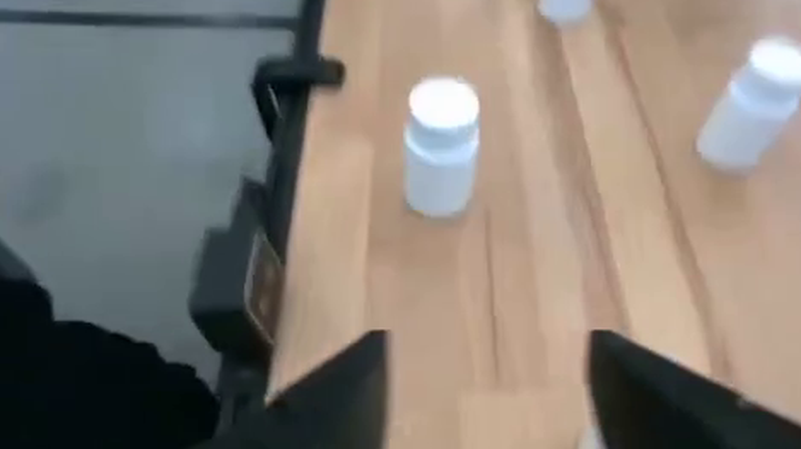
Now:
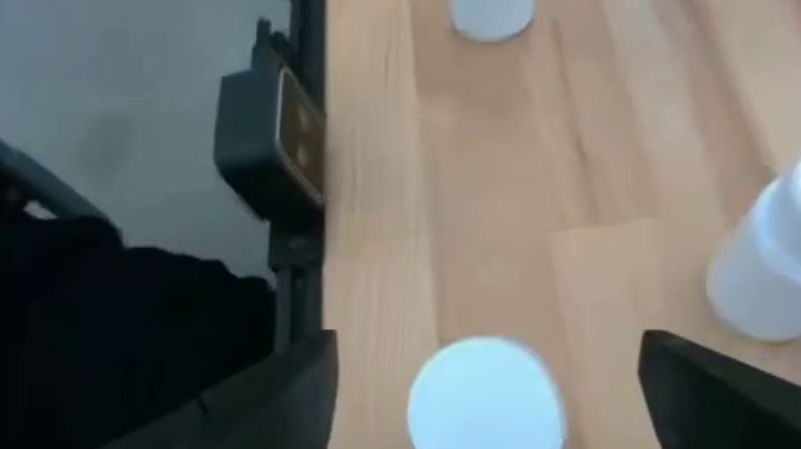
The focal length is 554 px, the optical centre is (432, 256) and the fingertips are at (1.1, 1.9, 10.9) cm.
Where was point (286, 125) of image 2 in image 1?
[255, 283]
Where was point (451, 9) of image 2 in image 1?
[404, 184]
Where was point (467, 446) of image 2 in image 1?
out of view
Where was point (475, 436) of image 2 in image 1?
out of view
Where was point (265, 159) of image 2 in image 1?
[233, 311]
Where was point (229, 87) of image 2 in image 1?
[212, 242]
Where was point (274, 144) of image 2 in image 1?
[243, 300]
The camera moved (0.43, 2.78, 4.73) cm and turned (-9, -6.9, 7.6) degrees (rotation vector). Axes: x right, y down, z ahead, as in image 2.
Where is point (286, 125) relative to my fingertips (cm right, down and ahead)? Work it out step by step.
In image 1: (255, 283)
Lens distortion: small
Without the rotation = (255, 283) rotated by (9, 6.9, -7.6) degrees = (325, 215)
Disparity in y = 215 - 125 = 90 px
Pixels from centre = 215 - 256 = -41 px
Depth = (focal length * move down - pixels from centre * move ahead) / disparity = (554 * 2.78 - (-41) * 4.73) / 90 = (1540.12 - (-193.93)) / 90 = 1734.05 / 90 = 19.3 cm
Right of the camera = (x - centre x) * depth / focal length = (286 - 432) * 19.3 / 554 = -5.1 cm
Down from the camera = (y - centre y) * depth / focal length = (125 - 256) * 19.3 / 554 = -4.6 cm
From the fingertips = (right, down, depth) - fingertips = (-5.1, -4.6, 19.3) - (1.1, 1.9, 10.9) = (-6.2, -6.5, 8.4) cm
If I closed now, would that point be between the fingertips? no
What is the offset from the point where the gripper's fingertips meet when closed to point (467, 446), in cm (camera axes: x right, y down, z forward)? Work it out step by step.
In image 1: out of view, so can't triangulate
Depth ~ 12.2 cm
Right of the camera = (x - centre x) * depth / focal length = (467 - 432) * 12.2 / 554 = 0.8 cm
Down from the camera = (y - centre y) * depth / focal length = (446 - 256) * 12.2 / 554 = 4.2 cm
From the fingertips = (right, down, depth) - fingertips = (0.8, 4.2, 12.2) - (1.1, 1.9, 10.9) = (-0.3, 2.3, 1.3) cm
If I closed now, would that point be between the fingertips? no
